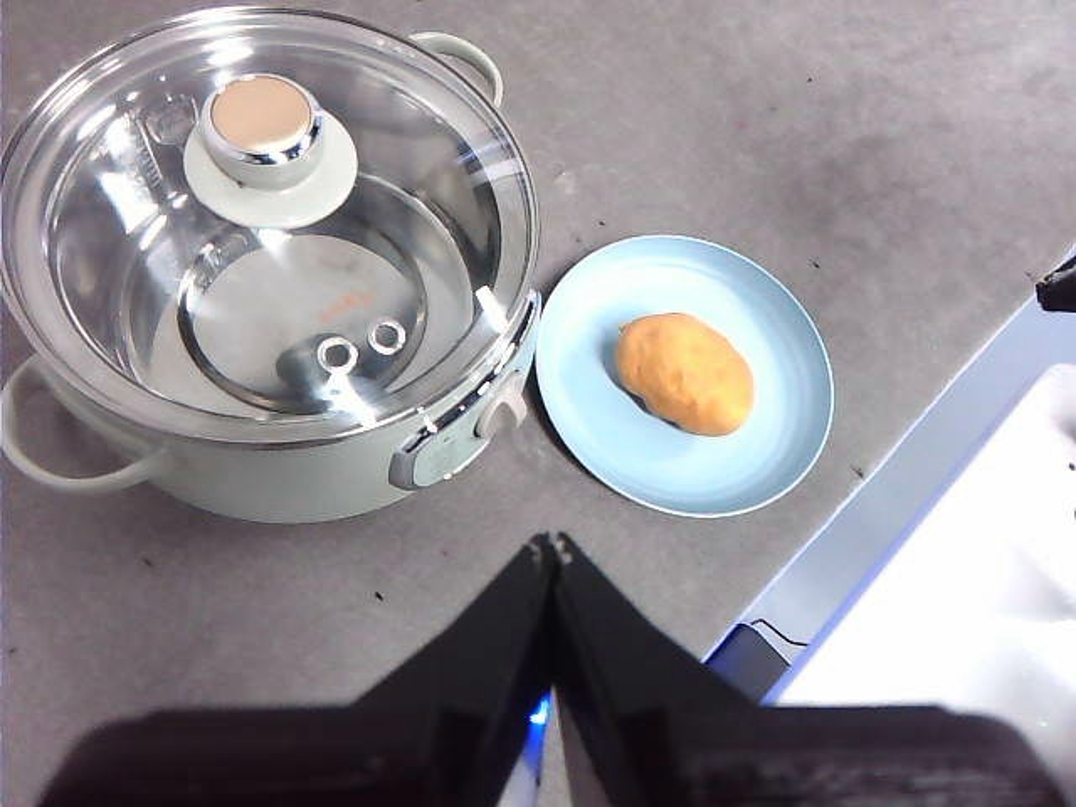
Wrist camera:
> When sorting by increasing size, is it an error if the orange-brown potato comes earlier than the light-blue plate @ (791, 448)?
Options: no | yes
no
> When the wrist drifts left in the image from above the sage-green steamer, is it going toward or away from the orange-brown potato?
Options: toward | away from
away from
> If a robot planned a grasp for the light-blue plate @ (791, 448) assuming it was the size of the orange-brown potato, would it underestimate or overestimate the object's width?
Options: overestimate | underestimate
underestimate
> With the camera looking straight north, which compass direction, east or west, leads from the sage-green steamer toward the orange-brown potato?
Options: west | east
east
